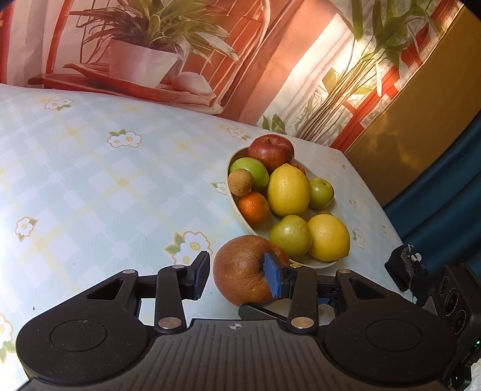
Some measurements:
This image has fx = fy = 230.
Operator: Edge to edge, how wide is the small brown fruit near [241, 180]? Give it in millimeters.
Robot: about 26 mm
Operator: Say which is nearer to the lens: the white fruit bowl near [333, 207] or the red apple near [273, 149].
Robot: the red apple
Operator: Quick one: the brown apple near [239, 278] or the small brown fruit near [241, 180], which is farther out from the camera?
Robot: the small brown fruit
